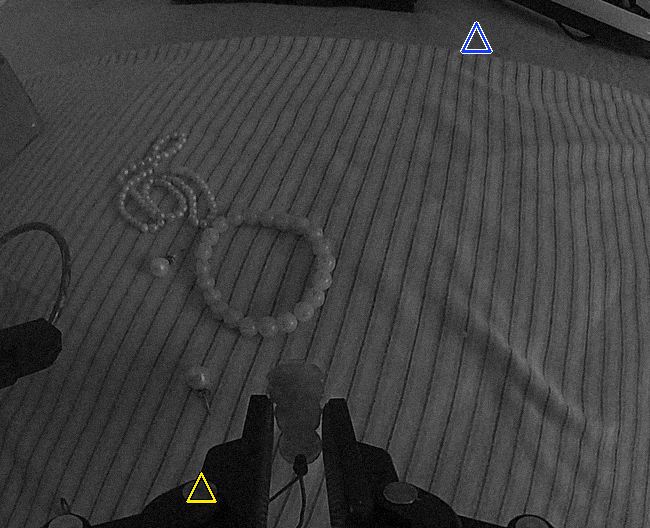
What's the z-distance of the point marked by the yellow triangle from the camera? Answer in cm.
7.2 centimetres
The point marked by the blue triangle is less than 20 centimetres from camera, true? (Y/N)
N
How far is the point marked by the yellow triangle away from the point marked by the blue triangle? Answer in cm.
33.1 centimetres
